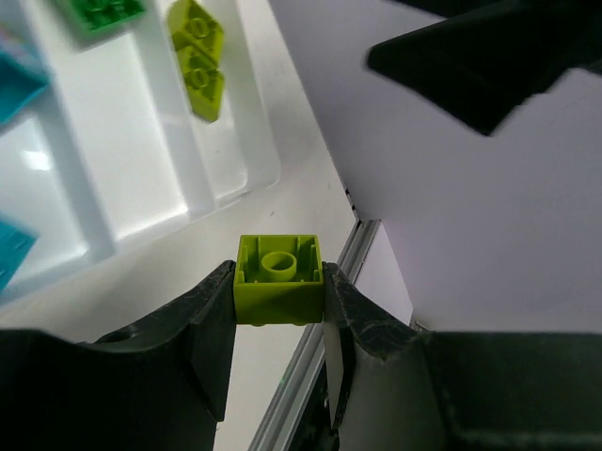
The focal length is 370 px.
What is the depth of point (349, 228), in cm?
51.8
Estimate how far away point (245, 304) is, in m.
0.13
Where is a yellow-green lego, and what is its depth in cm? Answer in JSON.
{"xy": [203, 80], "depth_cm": 27.3}
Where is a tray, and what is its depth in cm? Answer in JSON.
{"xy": [111, 164], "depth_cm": 23.1}
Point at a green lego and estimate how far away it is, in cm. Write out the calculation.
Position in the image: (278, 282)
Endpoints: (278, 236), (278, 322)
Apparent span = 322 − 236 = 86 px
Actual span ≈ 3.4 cm
Depth = focal length × actual span / apparent span = 370 × 3.4 / 86 = 14.6 cm
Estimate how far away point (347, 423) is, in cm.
7.2
